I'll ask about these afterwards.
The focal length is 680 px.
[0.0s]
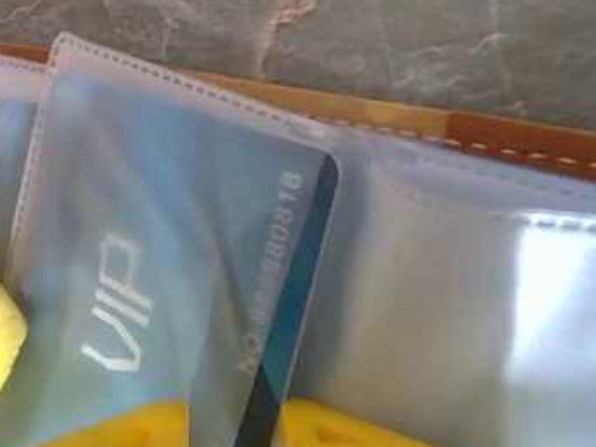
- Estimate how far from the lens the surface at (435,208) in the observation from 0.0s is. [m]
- 0.077 m.
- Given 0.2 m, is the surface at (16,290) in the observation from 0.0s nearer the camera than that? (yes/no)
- Yes.
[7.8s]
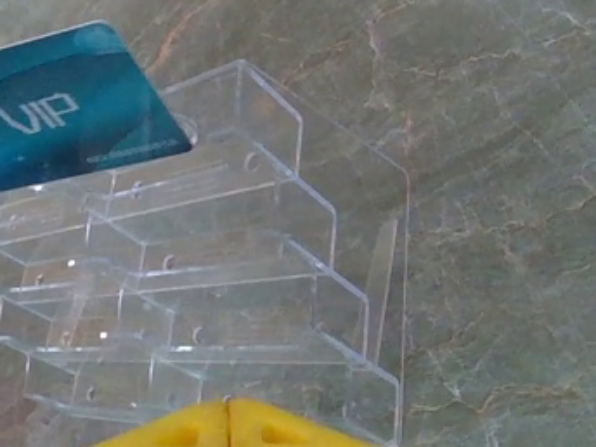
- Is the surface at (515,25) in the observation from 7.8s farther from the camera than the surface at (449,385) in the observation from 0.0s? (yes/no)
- Yes.
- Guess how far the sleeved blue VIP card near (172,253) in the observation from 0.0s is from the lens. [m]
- 0.094 m.
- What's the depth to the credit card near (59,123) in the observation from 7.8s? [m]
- 0.171 m.
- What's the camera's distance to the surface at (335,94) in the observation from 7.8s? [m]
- 0.309 m.
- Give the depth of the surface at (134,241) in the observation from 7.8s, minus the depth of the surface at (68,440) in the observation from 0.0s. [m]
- 0.206 m.
